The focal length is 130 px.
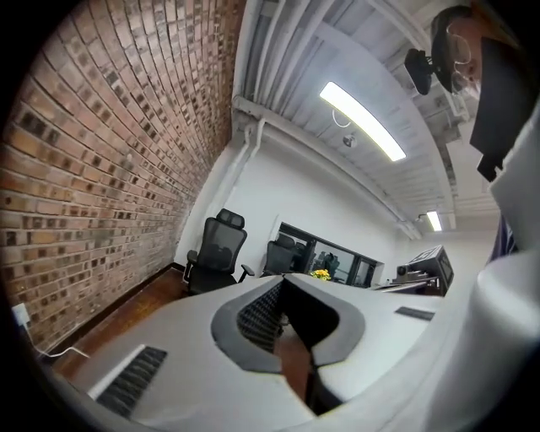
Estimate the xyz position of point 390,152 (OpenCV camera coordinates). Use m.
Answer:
(1.238, -0.667, 1.082)

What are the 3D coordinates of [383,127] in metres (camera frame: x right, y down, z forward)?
(0.988, -0.802, 0.877)

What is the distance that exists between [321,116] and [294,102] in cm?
43.7

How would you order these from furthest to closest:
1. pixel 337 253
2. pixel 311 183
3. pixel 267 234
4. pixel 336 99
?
1. pixel 337 253
2. pixel 311 183
3. pixel 267 234
4. pixel 336 99

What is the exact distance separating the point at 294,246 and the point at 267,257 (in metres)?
0.461

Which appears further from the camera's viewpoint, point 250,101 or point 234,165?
point 234,165

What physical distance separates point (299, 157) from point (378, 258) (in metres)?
3.355

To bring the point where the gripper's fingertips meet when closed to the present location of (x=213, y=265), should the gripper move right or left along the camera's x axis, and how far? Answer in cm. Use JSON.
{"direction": "left", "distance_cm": 73.3}

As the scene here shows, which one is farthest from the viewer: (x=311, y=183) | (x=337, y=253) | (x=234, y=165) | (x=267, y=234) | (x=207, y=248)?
(x=337, y=253)

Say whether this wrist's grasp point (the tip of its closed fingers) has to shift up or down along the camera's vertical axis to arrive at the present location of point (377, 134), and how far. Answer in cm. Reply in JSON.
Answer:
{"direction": "up", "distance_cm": 83.3}

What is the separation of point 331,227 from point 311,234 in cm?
47.4

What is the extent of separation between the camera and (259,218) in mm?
1992

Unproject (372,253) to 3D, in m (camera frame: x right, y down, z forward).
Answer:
(2.411, 1.103, 2.803)

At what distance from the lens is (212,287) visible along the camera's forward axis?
0.945 m

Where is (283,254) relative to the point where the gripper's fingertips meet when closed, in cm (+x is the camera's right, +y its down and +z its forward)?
(5.1, 57.9, 170.0)

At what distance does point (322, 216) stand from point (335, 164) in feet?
3.274

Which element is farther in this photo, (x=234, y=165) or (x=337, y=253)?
(x=337, y=253)

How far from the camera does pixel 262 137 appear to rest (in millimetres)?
2079

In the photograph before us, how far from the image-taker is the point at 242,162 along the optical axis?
1833 mm

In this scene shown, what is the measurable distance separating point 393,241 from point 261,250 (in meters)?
4.172

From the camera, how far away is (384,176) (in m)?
2.155

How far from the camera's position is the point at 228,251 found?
1352mm

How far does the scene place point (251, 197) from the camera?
1.977 m

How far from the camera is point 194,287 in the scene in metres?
0.812

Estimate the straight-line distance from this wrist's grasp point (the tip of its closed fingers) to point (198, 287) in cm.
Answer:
114.7

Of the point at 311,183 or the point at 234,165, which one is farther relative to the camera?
the point at 311,183

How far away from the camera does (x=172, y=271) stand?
4.605 ft
